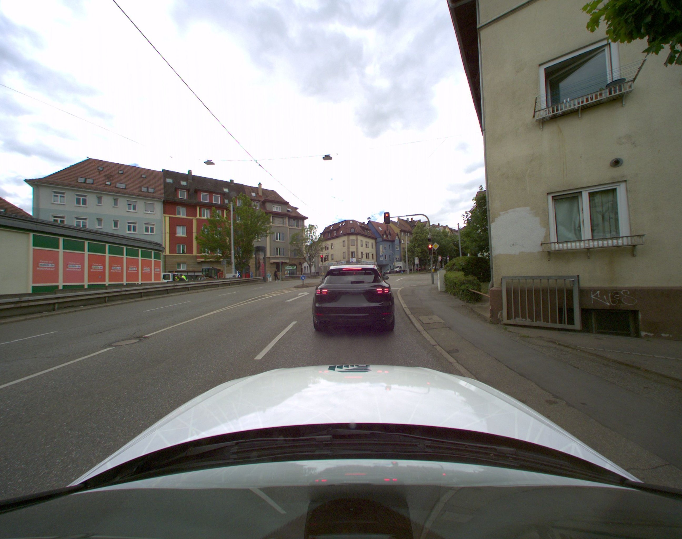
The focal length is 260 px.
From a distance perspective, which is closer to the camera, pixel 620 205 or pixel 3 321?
pixel 620 205

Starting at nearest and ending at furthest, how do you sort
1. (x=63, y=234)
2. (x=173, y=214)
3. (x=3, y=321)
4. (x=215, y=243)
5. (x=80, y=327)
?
(x=80, y=327), (x=3, y=321), (x=63, y=234), (x=215, y=243), (x=173, y=214)

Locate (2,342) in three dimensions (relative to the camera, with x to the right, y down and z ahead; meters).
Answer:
(-8.13, 1.73, 6.04)

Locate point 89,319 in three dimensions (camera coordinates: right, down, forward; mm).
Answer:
(-8631, 1720, 8584)

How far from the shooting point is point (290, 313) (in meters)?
8.66

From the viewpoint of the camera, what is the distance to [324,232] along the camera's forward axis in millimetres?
79672

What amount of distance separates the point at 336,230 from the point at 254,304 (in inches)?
2529

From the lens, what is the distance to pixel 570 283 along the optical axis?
5343 millimetres

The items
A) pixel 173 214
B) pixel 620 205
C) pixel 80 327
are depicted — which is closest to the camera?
pixel 620 205

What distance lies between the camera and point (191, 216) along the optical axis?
1788 inches

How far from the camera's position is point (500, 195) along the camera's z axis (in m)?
6.30

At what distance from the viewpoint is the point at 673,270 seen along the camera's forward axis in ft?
15.4

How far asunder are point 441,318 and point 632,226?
4.17 meters

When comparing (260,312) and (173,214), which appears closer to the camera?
(260,312)

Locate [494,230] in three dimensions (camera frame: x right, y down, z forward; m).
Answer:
(3.70, -0.92, 6.33)

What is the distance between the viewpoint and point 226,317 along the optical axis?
8.40 m

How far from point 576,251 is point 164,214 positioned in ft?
172

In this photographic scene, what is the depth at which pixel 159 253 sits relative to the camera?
18.9 m

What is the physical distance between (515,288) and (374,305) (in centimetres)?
341

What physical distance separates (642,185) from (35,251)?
66.1 feet

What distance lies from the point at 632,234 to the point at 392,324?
5.05 m

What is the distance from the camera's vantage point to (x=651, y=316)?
479cm

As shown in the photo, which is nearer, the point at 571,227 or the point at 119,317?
the point at 571,227
